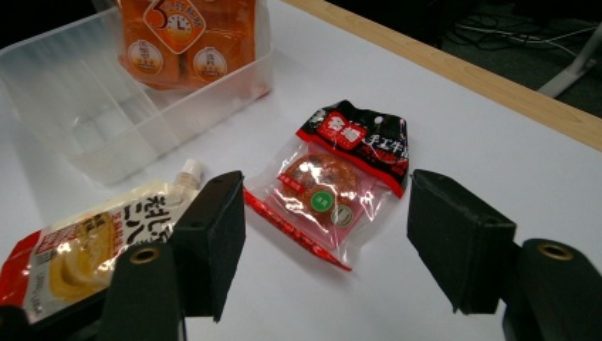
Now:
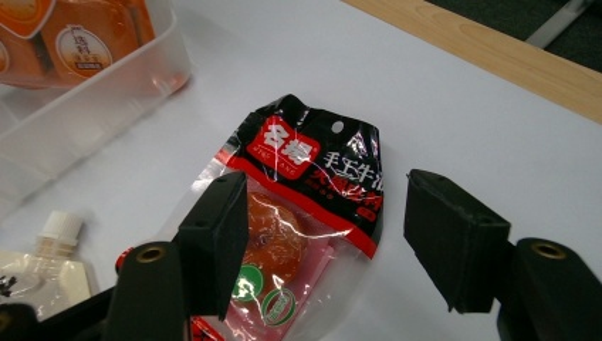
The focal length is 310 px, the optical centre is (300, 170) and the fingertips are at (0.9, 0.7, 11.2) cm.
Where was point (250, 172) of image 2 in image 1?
[320, 143]
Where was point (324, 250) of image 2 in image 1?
[370, 189]
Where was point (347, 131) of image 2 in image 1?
[385, 122]
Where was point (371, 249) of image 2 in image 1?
[400, 192]
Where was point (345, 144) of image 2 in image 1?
[383, 130]
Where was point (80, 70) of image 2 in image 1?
[204, 76]
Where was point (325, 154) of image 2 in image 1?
[370, 136]
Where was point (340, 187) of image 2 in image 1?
[380, 155]
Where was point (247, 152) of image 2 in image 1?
[317, 132]
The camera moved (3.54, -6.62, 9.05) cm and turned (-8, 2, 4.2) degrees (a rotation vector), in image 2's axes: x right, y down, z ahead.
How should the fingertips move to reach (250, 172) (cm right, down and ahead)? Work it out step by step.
Same point in image 1: (320, 143)
Lens distortion: small
With the camera's turn undone = (320, 143) rotated by (8, -2, -4.2) degrees = (306, 98)
Disparity in y = 98 - 172 = -74 px
Pixels from centre = 98 - 170 = -72 px
Depth = (focal length · move down - pixels from centre · move ahead) / disparity = (310 · (-6.62) - (-72) · 9.05) / (-74) = (-2052.2 - (-651.6)) / (-74) = -1400.6 / (-74) = 18.9 cm
Right of the camera = (x - centre x) · depth / focal length = (250 - 300) · 18.9 / 310 = -3.0 cm
Down from the camera = (y - centre y) · depth / focal length = (172 - 170) · 18.9 / 310 = 0.1 cm
From the fingertips = (right, down, depth) - fingertips = (-3.0, 0.1, 18.9) - (0.9, 0.7, 11.2) = (-3.9, -0.6, 7.7) cm
Between the fingers? no
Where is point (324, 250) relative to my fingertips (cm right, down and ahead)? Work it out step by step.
Same point in image 1: (370, 189)
Lens distortion: small
With the camera's turn undone = (370, 189) rotated by (8, -2, -4.2) degrees = (358, 141)
Disparity in y = 141 - 250 = -109 px
Pixels from centre = 141 - 170 = -29 px
Depth = (focal length · move down - pixels from centre · move ahead) / disparity = (310 · (-6.62) - (-29) · 9.05) / (-109) = (-2052.2 - (-262.45)) / (-109) = -1789.75 / (-109) = 16.4 cm
Right of the camera = (x - centre x) · depth / focal length = (324 - 300) · 16.4 / 310 = 1.3 cm
Down from the camera = (y - centre y) · depth / focal length = (250 - 170) · 16.4 / 310 = 4.2 cm
From the fingertips = (right, down, depth) - fingertips = (1.3, 4.2, 16.4) - (0.9, 0.7, 11.2) = (0.4, 3.5, 5.2) cm
Between the fingers? no
